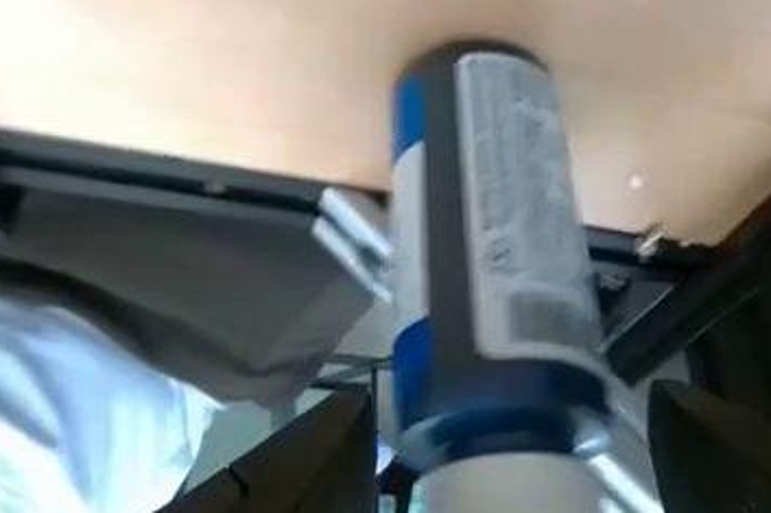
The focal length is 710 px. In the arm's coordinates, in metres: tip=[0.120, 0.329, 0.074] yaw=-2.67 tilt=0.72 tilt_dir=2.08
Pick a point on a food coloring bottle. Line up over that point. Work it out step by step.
Food coloring bottle: pixel (488, 263)
Going straight down, the gripper lands at: (488, 65)
Offset right in the picture ~ -0.004 m
Offset up in the picture ~ 0.011 m (measured in the arm's xy plane; from this camera angle, the point appears below the landing spot)
Picture right, in the arm's axes = (cos(yaw), sin(yaw)) = (cos(-2.67), sin(-2.67)) = (-0.891, -0.454)
Picture up, in the arm's axes = (-sin(yaw), cos(yaw)) = (0.454, -0.891)
Move = offset right * picture right + offset up * picture up = -0.004 * (-0.891, -0.454) + 0.011 * (0.454, -0.891) = (0.009, -0.008) m
Target = tip + move = (0.120, 0.329) + (0.009, -0.008) = (0.129, 0.321) m
Length of the move = sqrt(0.009**2 + (-0.008)**2) = 0.012 m
Lined up to begin with (within 0.02 m)? 0.012 < 0.02, so yes
